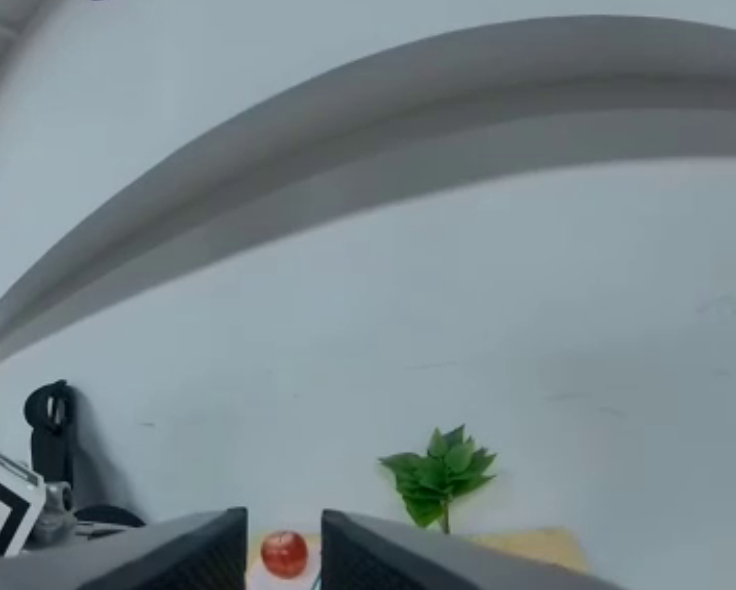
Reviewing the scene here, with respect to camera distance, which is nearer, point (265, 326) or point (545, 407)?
point (545, 407)

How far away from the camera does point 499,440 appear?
489 mm

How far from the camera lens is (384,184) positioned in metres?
0.56

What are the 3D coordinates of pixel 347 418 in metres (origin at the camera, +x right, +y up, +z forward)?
(-0.031, -0.220, 0.541)

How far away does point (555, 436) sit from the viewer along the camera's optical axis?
0.47 metres

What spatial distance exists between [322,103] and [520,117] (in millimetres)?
335

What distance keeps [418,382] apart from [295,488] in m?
0.33

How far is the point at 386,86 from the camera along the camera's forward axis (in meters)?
0.48

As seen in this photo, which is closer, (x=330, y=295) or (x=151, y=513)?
(x=330, y=295)

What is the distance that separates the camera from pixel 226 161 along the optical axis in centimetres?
54.7

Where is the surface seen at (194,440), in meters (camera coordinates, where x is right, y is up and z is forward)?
(-0.396, -0.338, 0.604)

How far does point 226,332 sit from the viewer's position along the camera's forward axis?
1.985 feet

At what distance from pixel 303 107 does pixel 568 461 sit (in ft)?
2.33

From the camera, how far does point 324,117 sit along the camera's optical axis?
0.52 metres

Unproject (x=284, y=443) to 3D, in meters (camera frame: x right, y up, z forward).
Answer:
(-0.156, -0.291, 0.559)

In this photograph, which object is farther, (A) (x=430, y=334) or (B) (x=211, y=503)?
(B) (x=211, y=503)

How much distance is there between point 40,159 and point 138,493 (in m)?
1.08

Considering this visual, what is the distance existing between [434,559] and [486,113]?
2.104 ft

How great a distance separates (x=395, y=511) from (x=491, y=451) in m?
0.20

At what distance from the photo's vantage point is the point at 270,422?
0.57m

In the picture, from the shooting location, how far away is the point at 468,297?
0.52 meters
